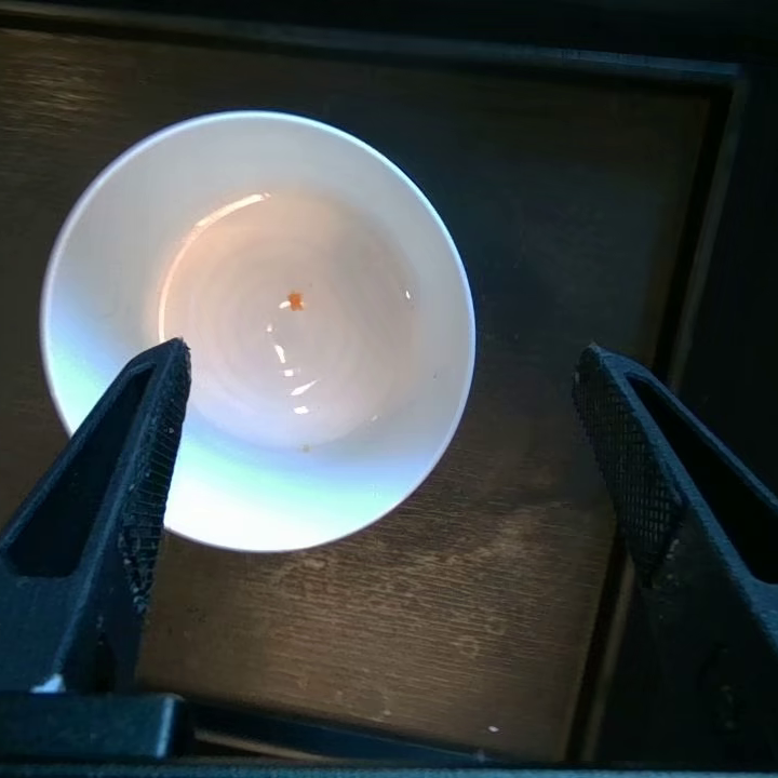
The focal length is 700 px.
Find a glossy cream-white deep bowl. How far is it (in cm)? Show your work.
Location: (255, 244)
Edges: (103, 172), (420, 482)
Apparent size = sqrt((420 - 103)^2 + (482 - 172)^2) = 443 px
Physical size ≈ 13.1 cm
Depth = focal length * physical size / apparent size = 700 * 13.1 / 443 = 20.7 cm
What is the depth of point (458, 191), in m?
0.225
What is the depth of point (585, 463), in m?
0.234
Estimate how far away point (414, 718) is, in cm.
26.1
